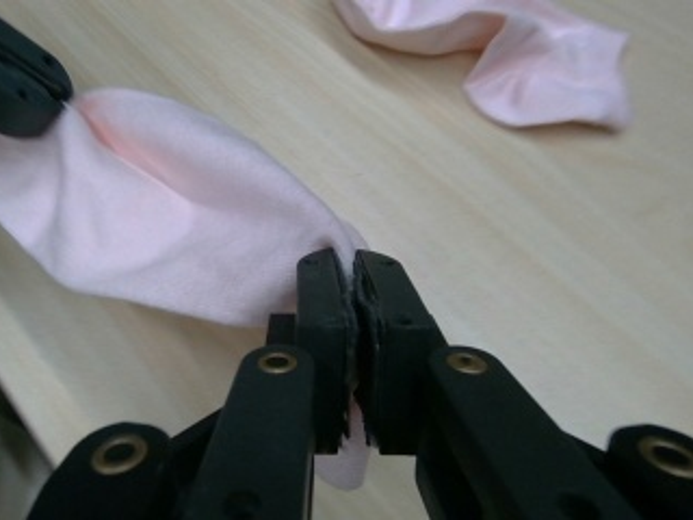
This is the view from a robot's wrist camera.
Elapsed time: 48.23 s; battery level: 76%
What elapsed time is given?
48.23 s
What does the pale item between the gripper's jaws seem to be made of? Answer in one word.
Fabric
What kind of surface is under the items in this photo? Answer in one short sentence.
They are on a light surface with a wood-grain look.
In this image, which is closer: the spot at (356, 293) or the cloth at pixel (150, 217)?
spot at (356, 293)
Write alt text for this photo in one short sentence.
A black robotic gripper pinches a pale pink piece of fabric, with another pink piece lying nearby.
